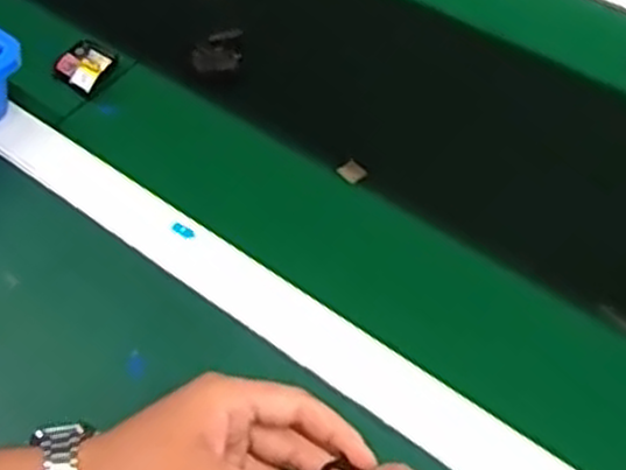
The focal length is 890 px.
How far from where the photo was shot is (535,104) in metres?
1.30

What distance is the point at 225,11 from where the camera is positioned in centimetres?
136.5

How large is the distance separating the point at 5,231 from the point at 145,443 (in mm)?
193

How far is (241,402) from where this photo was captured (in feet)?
1.39

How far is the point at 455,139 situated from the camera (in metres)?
1.36

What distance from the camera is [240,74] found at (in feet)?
4.41

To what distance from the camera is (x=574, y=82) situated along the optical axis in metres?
1.27

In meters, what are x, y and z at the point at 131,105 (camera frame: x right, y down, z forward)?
(-0.129, -0.092, 0.622)

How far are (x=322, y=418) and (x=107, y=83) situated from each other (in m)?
0.31

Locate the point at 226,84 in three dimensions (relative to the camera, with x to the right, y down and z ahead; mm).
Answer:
(-131, -229, 1350)

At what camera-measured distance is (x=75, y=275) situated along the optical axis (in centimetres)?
51.9

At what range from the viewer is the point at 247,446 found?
443 millimetres

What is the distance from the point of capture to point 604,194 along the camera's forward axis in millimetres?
1305

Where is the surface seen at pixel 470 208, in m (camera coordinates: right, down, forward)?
(0.220, -0.042, 1.387)

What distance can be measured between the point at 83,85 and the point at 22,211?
0.13 m
